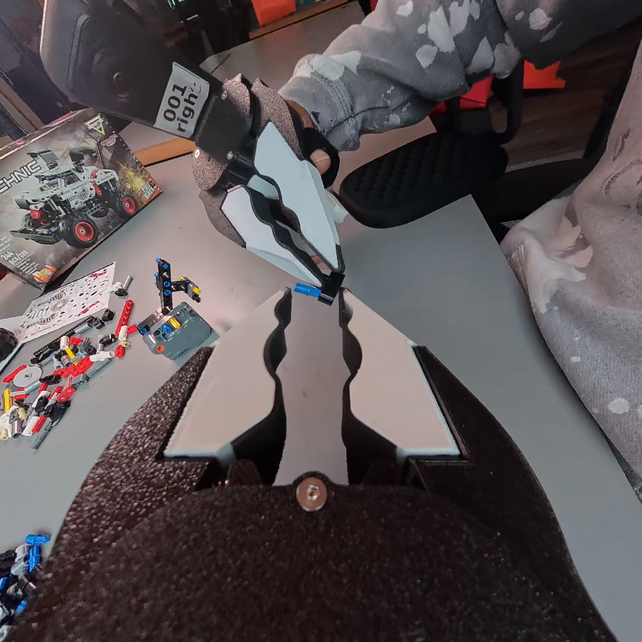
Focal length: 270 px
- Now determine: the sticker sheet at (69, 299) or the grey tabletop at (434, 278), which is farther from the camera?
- the sticker sheet
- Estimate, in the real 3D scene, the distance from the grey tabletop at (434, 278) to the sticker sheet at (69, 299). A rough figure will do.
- 19 inches
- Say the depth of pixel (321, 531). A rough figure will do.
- 2 inches
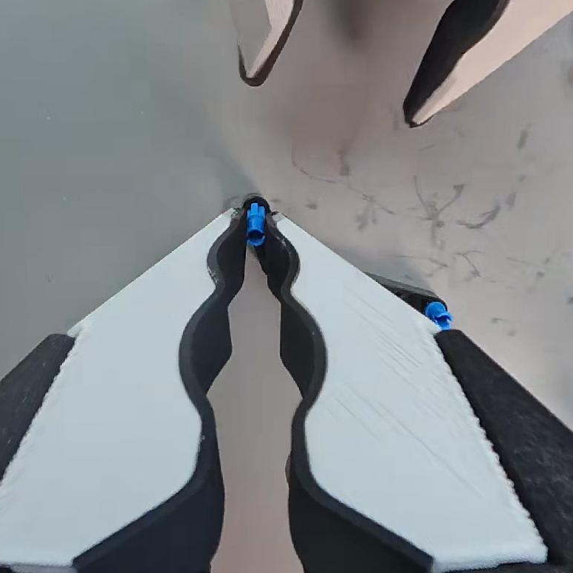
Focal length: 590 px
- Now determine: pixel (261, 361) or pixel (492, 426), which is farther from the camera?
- pixel (261, 361)
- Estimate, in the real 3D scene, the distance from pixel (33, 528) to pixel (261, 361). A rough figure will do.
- 5 inches
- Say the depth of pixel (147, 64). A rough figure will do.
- 6 inches
